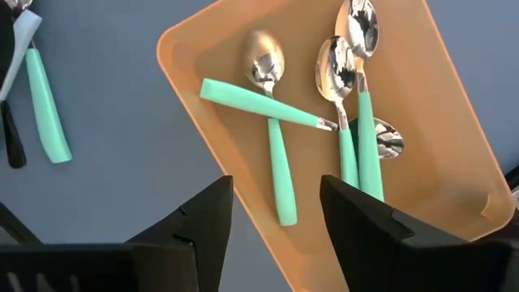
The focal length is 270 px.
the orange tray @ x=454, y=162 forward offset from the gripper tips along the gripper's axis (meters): 0.132
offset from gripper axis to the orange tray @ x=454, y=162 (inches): 6.9 right, 1.8 down
